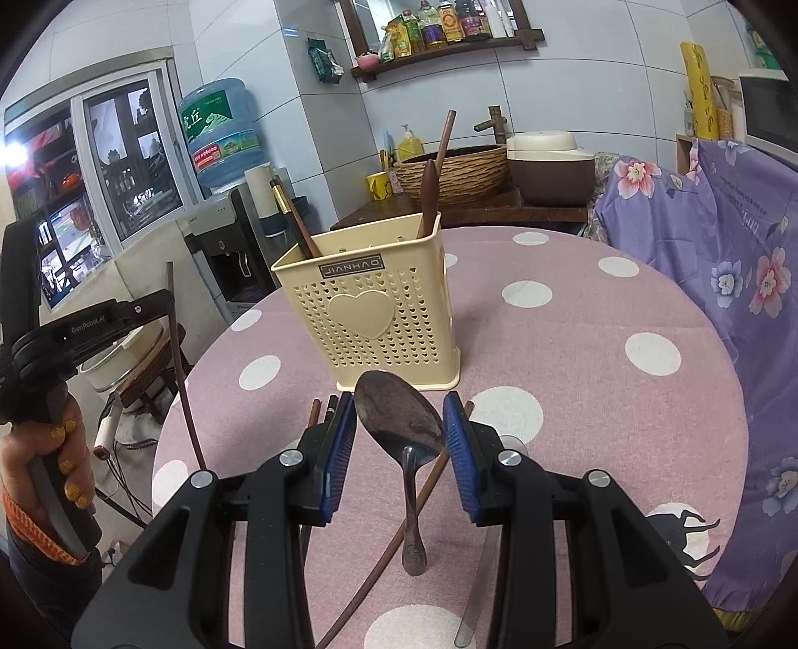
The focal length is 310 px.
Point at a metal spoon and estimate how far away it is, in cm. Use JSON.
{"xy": [403, 422], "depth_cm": 11.5}
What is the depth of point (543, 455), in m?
0.21
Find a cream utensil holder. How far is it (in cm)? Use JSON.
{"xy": [372, 300], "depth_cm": 24.3}
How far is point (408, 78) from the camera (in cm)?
94.3
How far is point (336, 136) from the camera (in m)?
0.96
